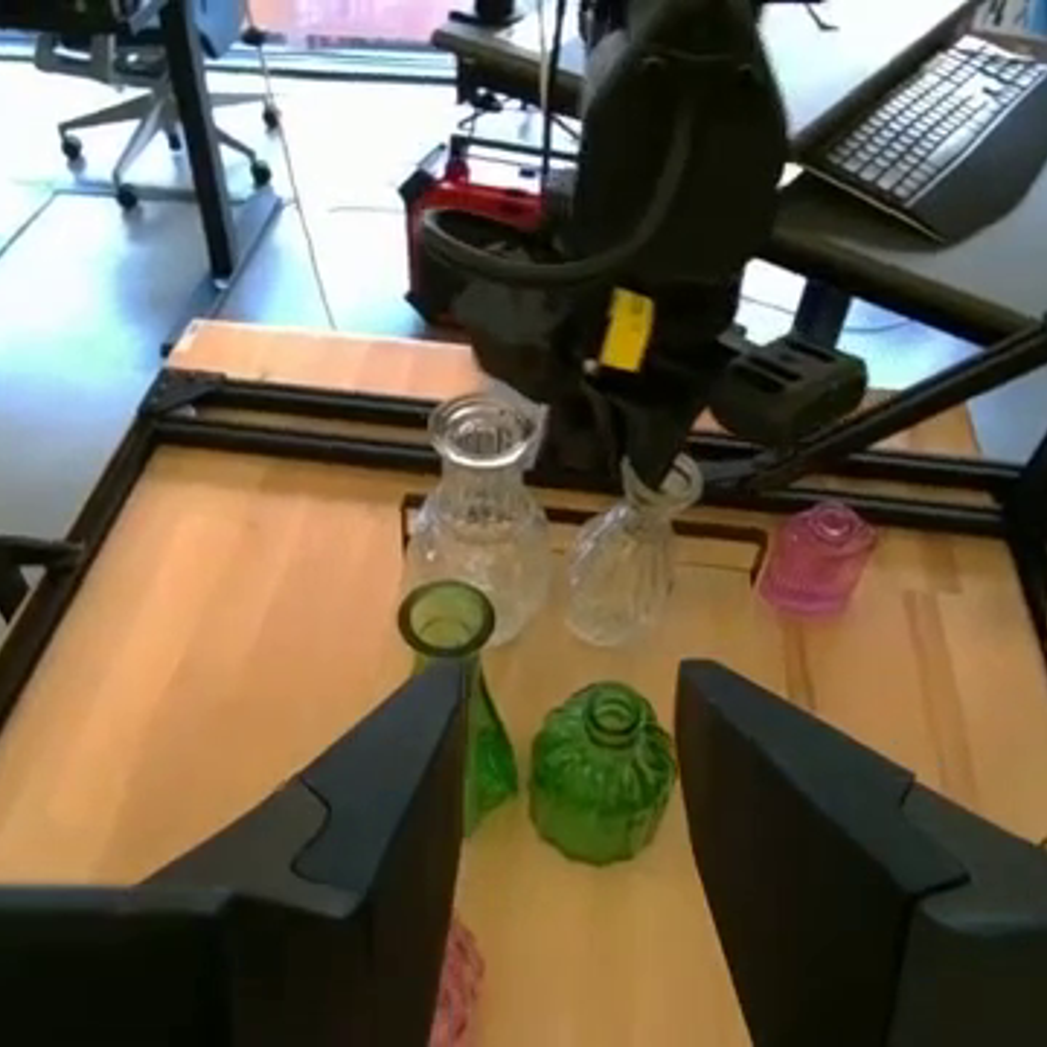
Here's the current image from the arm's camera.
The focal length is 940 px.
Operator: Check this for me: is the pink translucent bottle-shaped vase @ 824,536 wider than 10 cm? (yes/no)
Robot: no
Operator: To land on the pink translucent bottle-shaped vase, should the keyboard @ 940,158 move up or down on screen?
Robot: down
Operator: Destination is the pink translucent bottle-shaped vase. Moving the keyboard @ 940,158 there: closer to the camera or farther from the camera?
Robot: closer
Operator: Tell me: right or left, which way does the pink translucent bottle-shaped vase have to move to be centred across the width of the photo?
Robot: left
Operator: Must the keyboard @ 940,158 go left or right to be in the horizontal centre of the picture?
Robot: left
